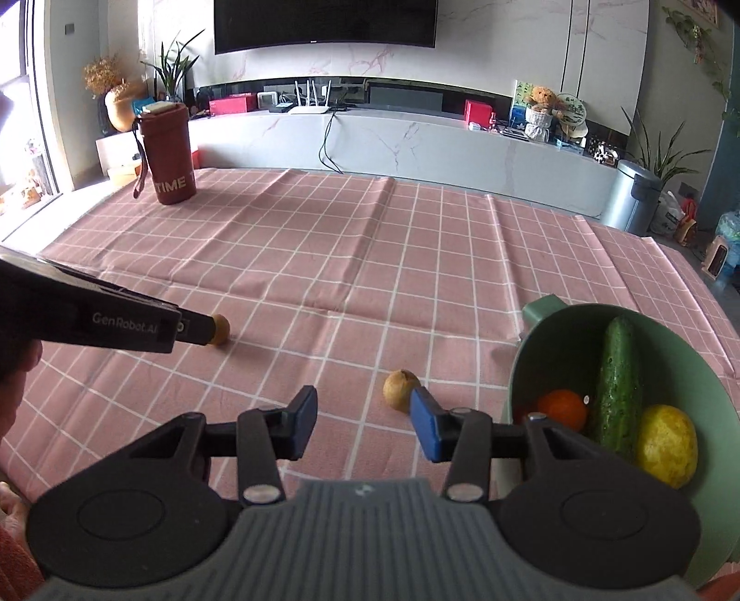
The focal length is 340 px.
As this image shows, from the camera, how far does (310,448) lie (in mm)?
206

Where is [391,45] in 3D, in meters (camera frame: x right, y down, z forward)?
(0.135, -1.359, 1.387)

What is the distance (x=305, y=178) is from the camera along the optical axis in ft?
1.766

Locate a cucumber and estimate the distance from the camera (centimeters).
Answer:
[618,379], 16.9 centimeters

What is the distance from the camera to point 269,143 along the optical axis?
1618mm

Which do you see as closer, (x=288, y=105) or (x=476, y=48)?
(x=476, y=48)

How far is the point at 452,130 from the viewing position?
142.9cm

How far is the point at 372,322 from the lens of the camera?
0.292m

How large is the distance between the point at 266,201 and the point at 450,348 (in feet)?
1.129

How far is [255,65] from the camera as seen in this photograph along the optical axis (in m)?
1.551

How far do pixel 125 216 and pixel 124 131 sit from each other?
197.1 cm

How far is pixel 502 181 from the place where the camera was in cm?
153.7

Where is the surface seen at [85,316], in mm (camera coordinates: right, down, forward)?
(-92, 2, 87)

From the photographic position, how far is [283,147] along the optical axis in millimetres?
1621

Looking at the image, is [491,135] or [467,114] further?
[467,114]

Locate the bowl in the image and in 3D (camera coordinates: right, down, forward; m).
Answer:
[546, 333], at (0.108, 0.013, 0.186)

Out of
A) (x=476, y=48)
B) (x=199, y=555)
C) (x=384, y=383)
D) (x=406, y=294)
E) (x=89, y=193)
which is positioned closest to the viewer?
(x=199, y=555)

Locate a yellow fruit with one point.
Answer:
(666, 446)

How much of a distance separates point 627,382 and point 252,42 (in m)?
2.054

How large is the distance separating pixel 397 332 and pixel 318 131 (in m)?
1.570
